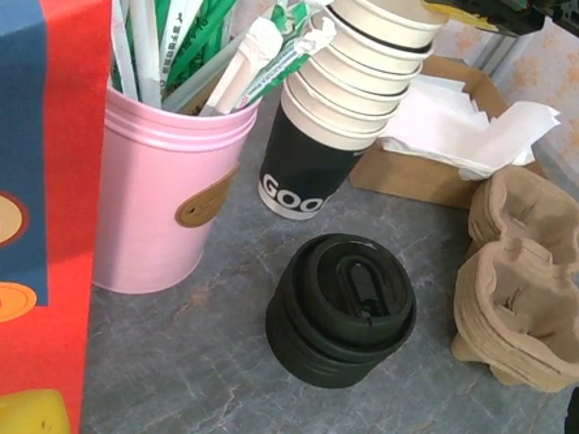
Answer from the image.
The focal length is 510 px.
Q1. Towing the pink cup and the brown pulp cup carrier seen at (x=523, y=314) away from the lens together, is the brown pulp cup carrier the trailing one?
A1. no

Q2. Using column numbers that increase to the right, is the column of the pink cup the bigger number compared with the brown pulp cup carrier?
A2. no

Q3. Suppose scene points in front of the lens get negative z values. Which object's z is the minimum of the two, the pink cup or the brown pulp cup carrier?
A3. the brown pulp cup carrier

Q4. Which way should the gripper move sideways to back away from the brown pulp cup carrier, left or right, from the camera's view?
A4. left

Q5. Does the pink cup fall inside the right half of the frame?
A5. no

